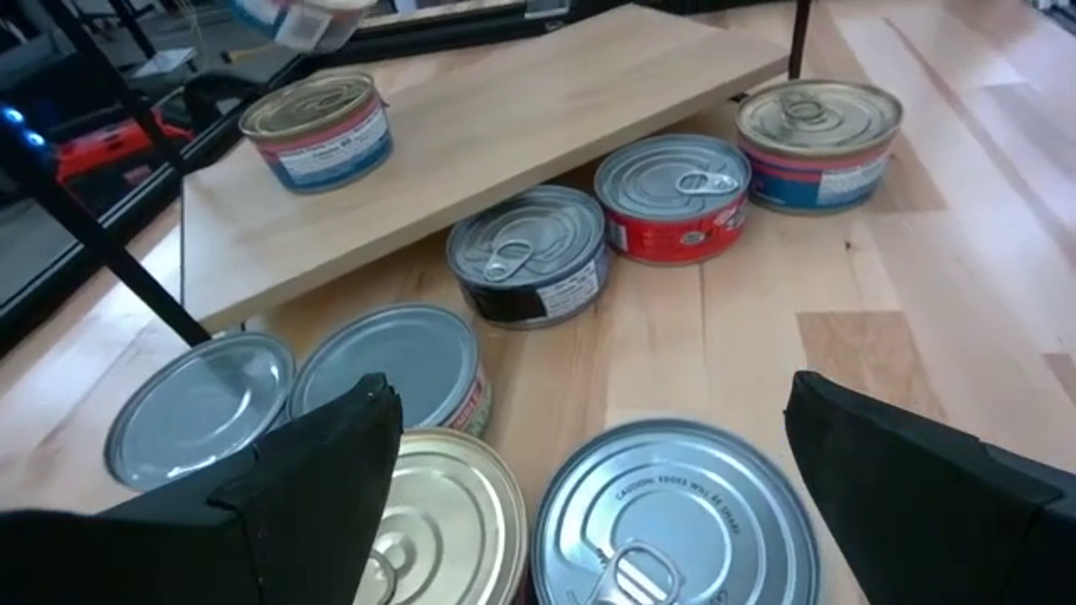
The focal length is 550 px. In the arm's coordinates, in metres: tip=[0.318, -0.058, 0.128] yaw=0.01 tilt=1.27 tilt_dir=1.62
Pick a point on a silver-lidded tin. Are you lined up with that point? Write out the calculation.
Silver-lidded tin: at (675, 515)
Going straight down, the gripper lands at: (615, 592)
Error right in the image ≈ 0.021 m
Error up in the image ≈ 0.022 m
Image right, in the arm's axes = (cos(yaw), sin(yaw)) = (cos(0.01), sin(0.01)) = (1.000, 0.010)
Image up, in the arm's axes = (-sin(yaw), cos(yaw)) = (-0.010, 1.000)
Move = error right × image right + error up × image up = 0.021 × (1.000, 0.010) + 0.022 × (-0.010, 1.000) = (0.021, 0.022) m
Target = tip + move = (0.318, -0.058) + (0.021, 0.022) = (0.339, -0.036) m
Length of the move = √(0.021² + 0.022²) = 0.030 m
Lined up (within 0.02 m)? 0.030 ≥ 0.02, so no
